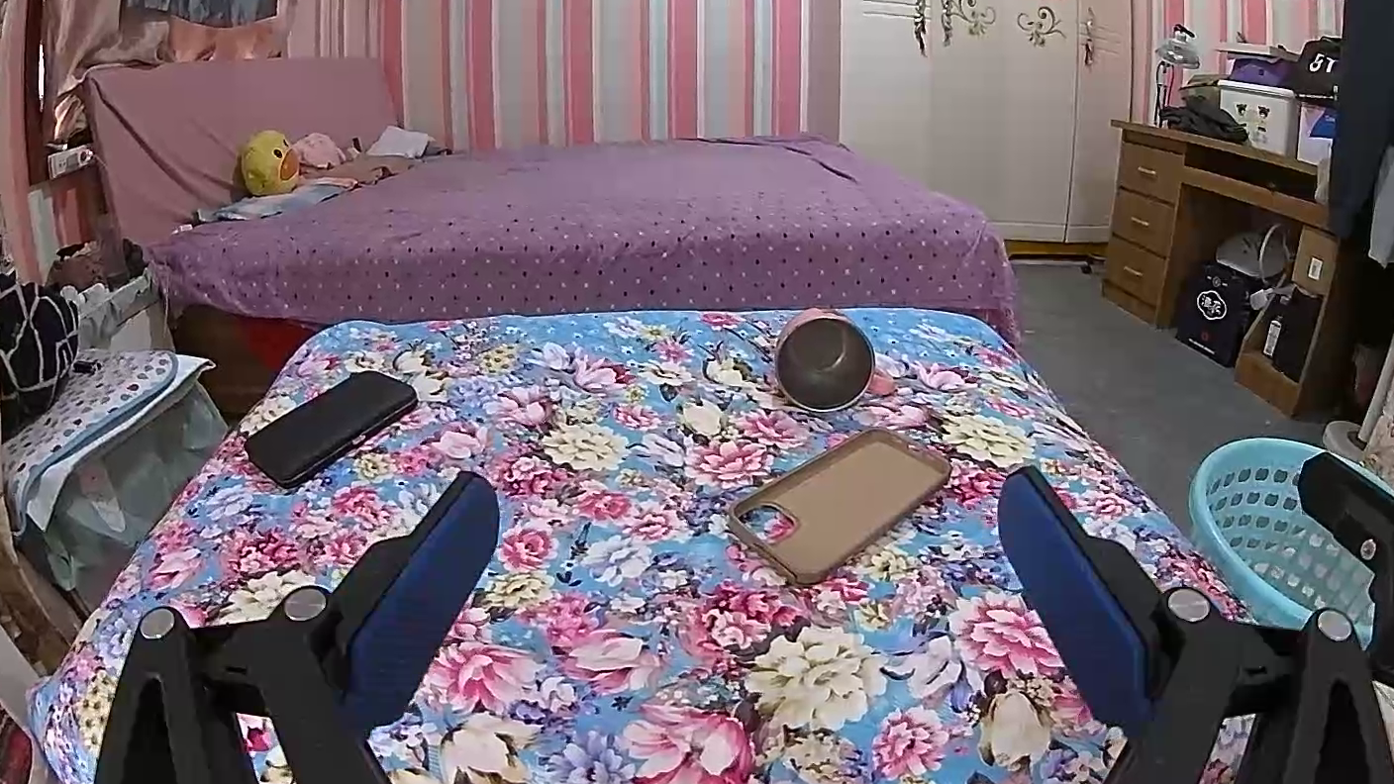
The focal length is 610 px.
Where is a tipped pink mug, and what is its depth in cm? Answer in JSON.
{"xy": [830, 360], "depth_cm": 50.7}
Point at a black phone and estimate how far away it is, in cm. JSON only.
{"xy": [330, 425], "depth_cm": 40.1}
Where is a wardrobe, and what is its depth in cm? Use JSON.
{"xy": [983, 24], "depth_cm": 237.6}
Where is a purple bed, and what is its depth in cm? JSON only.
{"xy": [567, 242], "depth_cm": 113.8}
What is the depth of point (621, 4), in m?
2.75
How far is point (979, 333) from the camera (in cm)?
60.9
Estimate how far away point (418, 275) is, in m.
1.10
